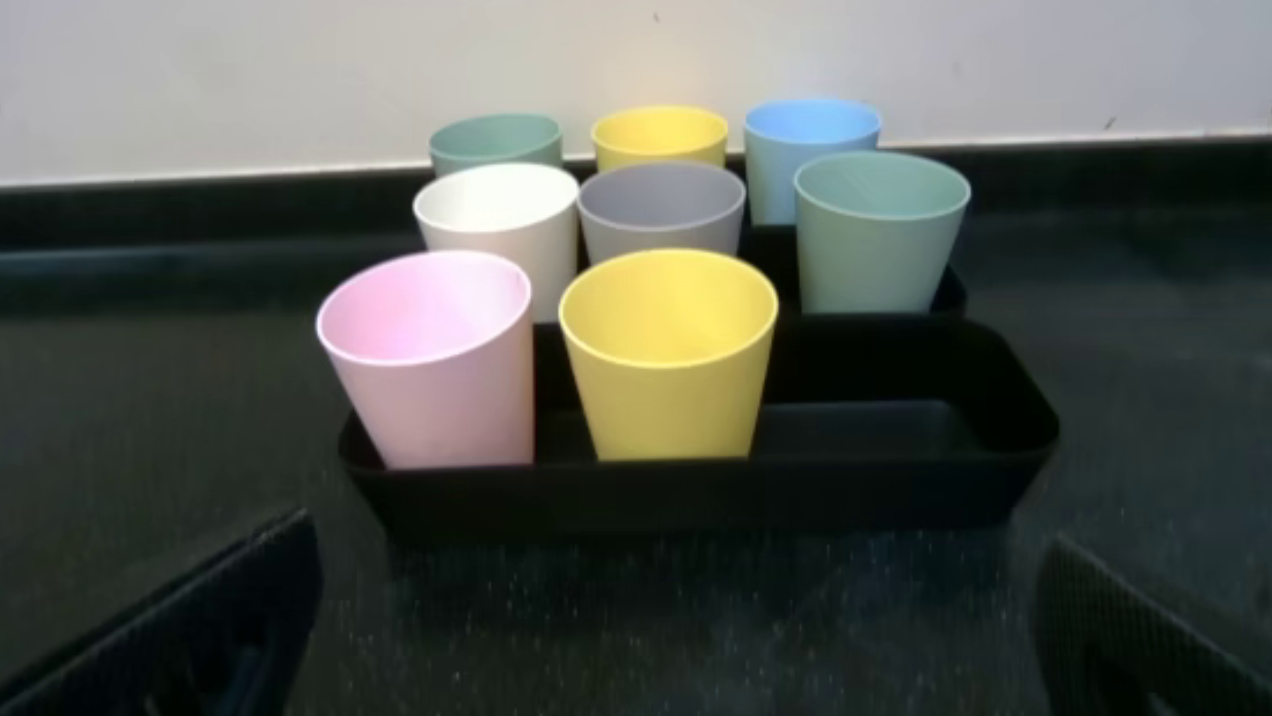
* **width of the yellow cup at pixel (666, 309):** 0.065 metres
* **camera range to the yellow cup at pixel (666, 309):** 0.291 metres
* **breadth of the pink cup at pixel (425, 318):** 0.065 metres
